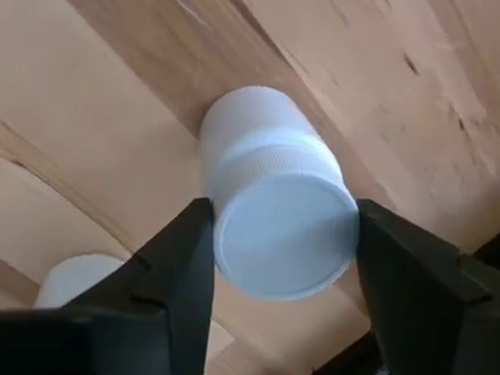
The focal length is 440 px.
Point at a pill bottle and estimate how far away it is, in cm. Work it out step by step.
Location: (274, 201)
Opposite edges: (213, 202), (343, 181)
Size in the image = sqrt((343 - 213)**2 + (202 - 181)**2) = 132 px
Physical size ~ 3.0 cm
Distance = focal length * physical size / size in the image = 440 * 3.0 / 132 = 10.0 cm
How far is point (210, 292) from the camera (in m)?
0.091
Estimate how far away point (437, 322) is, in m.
0.067
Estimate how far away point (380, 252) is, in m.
0.086
